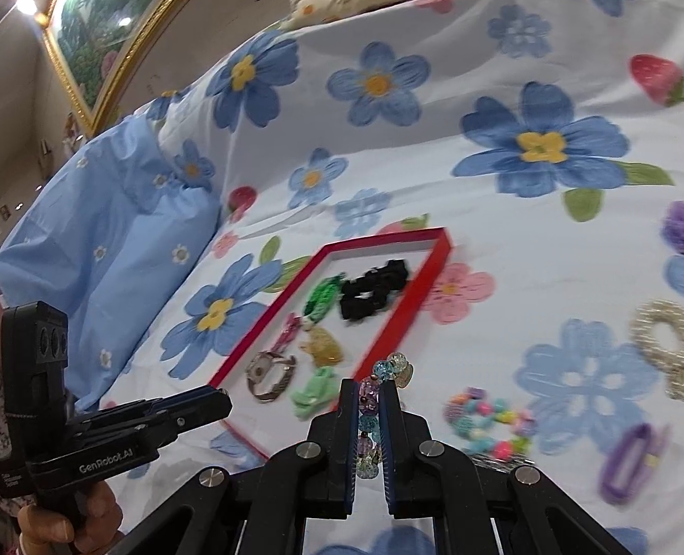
how much further is the spot at pixel x=497, y=180 than the spot at pixel x=474, y=455 from the cam
215 mm.
Is the tray @ x=394, y=324 or is the spot at pixel x=141, y=122 the farther one from the camera?
The spot at pixel x=141, y=122.
whether the spot at pixel x=318, y=494 is farther from the viewer than the blue pillow @ x=113, y=243
No.
From where this photo was taken, how far away is the spot at pixel x=425, y=135?
496 mm.
What's the 3D distance the tray @ x=394, y=324 to the blue pillow @ x=113, y=243?
866 mm.
